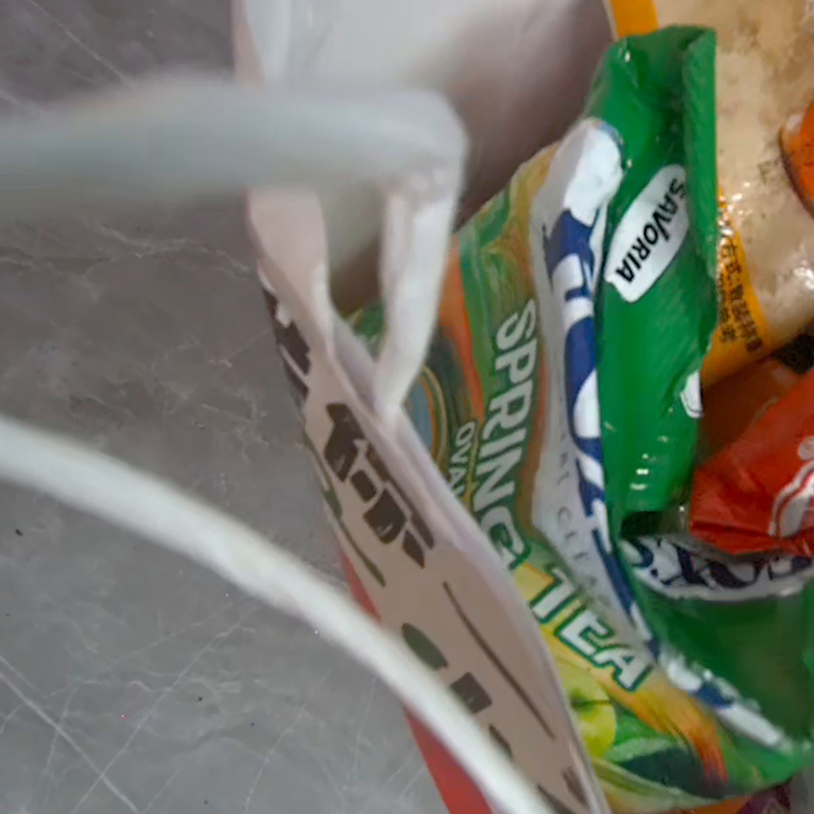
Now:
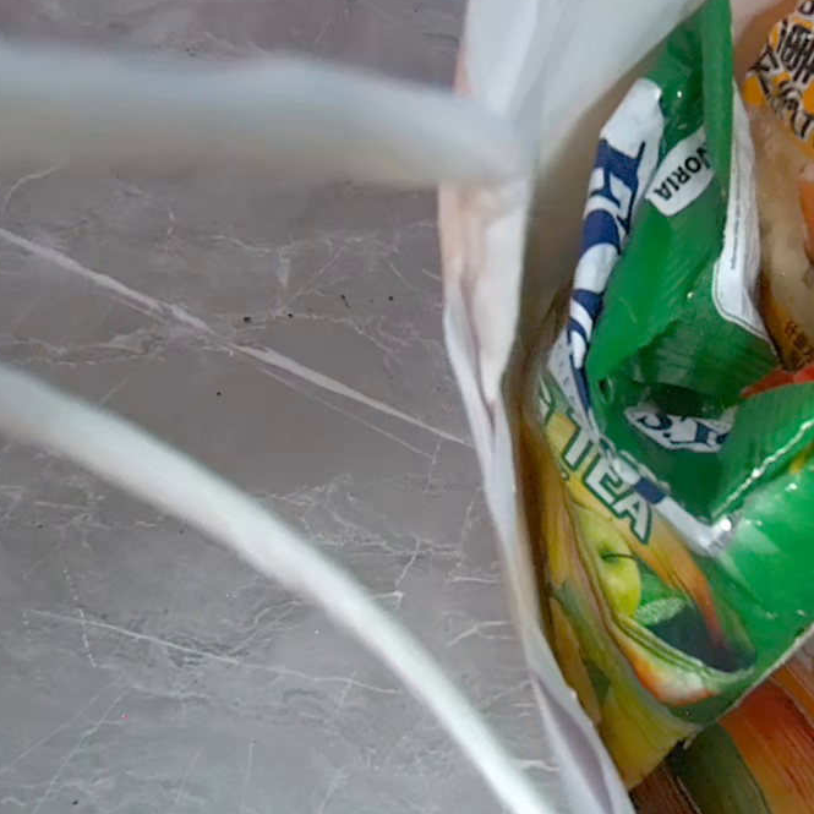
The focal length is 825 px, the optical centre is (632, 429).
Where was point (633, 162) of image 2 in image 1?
moved
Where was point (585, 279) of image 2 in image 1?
moved
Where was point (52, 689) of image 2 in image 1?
[192, 586]
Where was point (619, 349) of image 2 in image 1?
moved
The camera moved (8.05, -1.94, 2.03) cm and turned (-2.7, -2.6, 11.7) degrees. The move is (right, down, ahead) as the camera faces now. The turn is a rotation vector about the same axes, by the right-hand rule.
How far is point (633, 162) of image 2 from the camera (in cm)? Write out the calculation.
In image 1: it moved, so can't triangulate
Depth: about 15.3 cm
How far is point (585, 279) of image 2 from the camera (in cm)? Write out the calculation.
In image 1: it moved, so can't triangulate
Depth: about 14.3 cm
